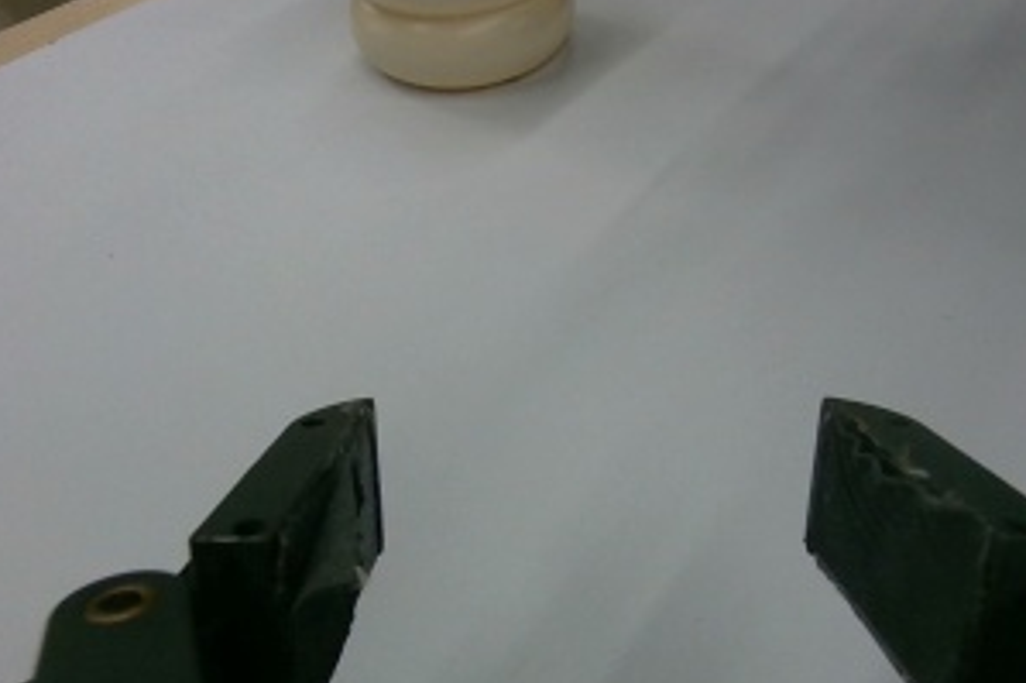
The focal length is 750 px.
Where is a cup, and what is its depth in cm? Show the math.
Position in the image: (464, 29)
Edge pixels: (355, 39), (567, 39)
Size in pixels = 567 - 355 = 212 px
Real size ≈ 9.3 cm
Depth = focal length · real size / size in pixels = 750 · 9.3 / 212 = 32.9 cm
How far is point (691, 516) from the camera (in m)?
0.195
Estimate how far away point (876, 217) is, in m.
0.269
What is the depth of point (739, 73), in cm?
33.6
